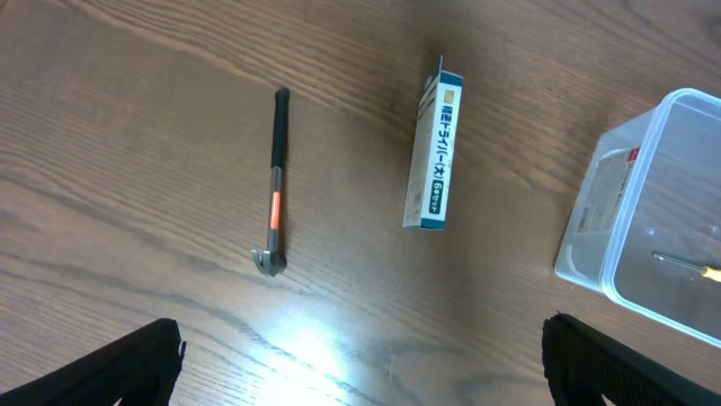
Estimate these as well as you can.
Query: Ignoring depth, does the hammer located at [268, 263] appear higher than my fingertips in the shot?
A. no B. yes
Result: B
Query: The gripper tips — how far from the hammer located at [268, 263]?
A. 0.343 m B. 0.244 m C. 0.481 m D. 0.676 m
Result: B
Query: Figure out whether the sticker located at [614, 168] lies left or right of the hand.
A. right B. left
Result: A
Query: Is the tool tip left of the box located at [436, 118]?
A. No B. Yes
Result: B
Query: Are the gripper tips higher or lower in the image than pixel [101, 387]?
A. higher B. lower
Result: A
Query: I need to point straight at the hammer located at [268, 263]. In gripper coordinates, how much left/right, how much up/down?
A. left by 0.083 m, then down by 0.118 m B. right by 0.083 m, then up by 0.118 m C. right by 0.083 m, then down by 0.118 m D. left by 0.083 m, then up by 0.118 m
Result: A
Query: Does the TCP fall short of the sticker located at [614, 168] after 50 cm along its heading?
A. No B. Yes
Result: A
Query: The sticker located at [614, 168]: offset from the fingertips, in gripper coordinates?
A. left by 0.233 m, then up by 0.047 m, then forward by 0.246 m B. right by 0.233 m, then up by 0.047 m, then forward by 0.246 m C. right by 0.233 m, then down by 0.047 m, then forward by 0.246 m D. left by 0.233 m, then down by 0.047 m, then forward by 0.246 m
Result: C
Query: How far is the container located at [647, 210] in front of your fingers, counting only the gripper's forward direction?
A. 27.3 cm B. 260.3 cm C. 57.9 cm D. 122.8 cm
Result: A
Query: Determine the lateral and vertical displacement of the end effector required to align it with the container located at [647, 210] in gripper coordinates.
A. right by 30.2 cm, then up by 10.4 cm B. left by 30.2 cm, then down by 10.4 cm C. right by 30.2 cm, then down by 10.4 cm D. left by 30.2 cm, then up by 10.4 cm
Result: C
